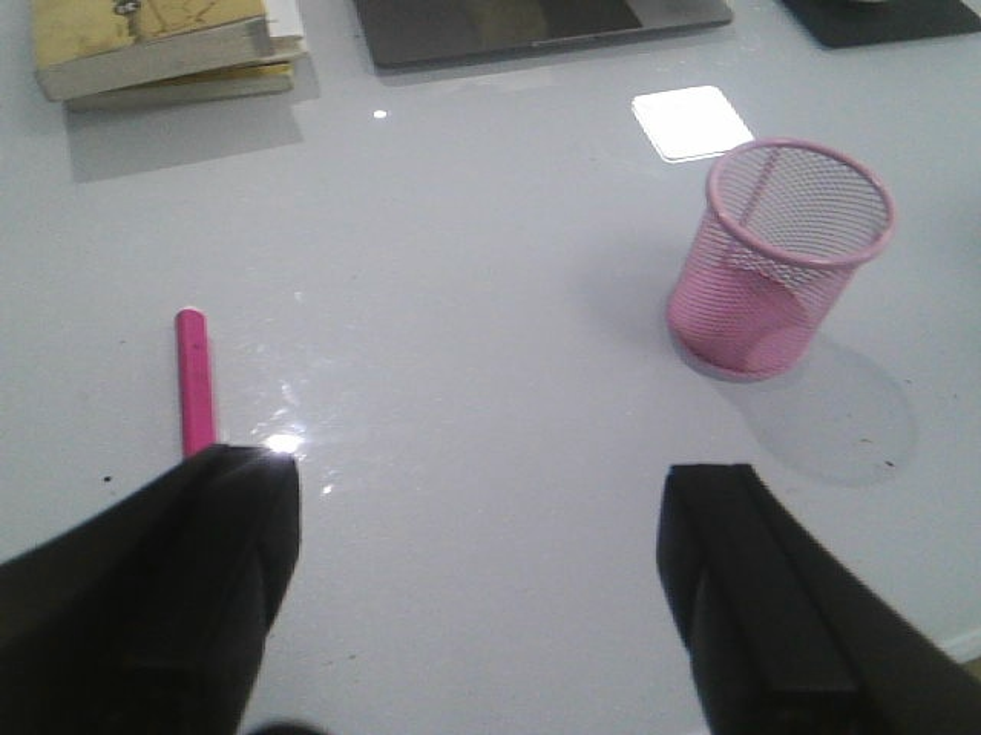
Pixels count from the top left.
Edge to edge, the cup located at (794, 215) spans eight centimetres.
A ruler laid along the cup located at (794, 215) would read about twelve centimetres.
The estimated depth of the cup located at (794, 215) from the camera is forty centimetres.
